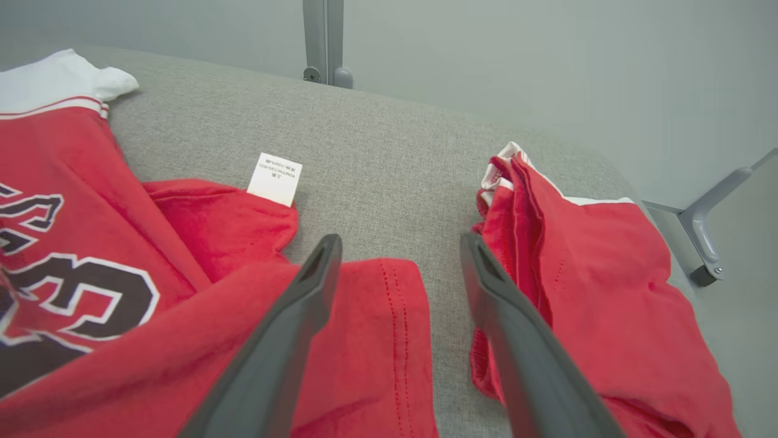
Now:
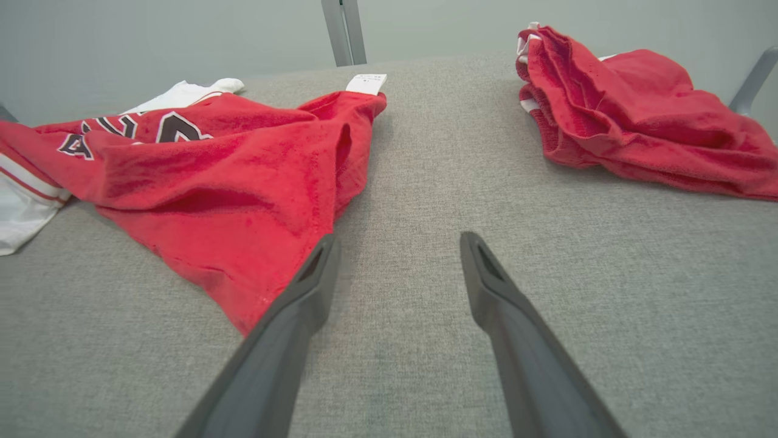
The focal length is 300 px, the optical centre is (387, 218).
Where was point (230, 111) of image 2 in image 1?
[55, 168]
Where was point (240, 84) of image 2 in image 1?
[133, 84]
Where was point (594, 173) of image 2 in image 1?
hidden
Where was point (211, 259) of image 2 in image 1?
out of view
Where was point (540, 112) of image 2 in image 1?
hidden
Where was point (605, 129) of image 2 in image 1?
hidden
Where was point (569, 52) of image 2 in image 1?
[540, 234]
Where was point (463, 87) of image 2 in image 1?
[412, 184]
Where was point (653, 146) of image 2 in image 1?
hidden
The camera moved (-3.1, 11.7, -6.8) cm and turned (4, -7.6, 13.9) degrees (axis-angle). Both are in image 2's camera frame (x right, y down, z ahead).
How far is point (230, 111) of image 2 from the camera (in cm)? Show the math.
Same point in image 1: (55, 168)
Lens distortion: too large to triangulate
Depth ≈ 24.9 cm
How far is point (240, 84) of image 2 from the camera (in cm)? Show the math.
Same point in image 1: (133, 84)
Lens distortion: too large to triangulate
Depth ≈ 36.0 cm
